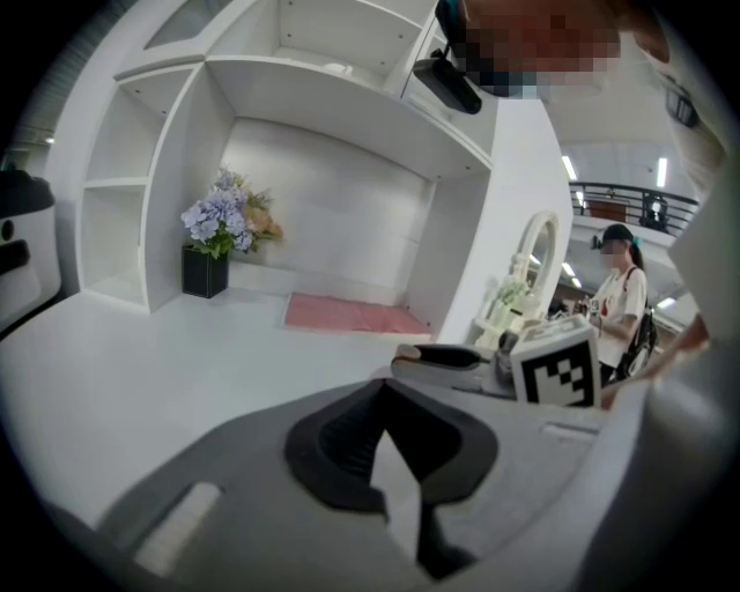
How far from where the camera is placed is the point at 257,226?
0.388 metres

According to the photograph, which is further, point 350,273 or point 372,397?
point 350,273

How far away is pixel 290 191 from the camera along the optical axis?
41.0 centimetres

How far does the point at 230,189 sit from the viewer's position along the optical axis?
0.343m

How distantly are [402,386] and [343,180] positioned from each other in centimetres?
52.9

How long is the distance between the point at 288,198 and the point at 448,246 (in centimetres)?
45.9

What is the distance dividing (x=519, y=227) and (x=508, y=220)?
0.138m

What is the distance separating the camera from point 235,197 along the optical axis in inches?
13.98

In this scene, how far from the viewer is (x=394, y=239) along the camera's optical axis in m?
0.559

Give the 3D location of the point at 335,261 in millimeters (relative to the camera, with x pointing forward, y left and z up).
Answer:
(518, 109, 103)

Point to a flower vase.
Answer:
(208, 272)

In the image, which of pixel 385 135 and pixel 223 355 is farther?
pixel 385 135

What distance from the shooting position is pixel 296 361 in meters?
0.314

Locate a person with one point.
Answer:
(620,302)

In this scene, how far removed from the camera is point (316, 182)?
0.423m

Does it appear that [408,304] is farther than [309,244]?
Yes

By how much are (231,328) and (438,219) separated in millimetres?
628

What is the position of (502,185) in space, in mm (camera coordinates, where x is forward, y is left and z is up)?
(624, -613, 519)

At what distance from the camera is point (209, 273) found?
0.331m
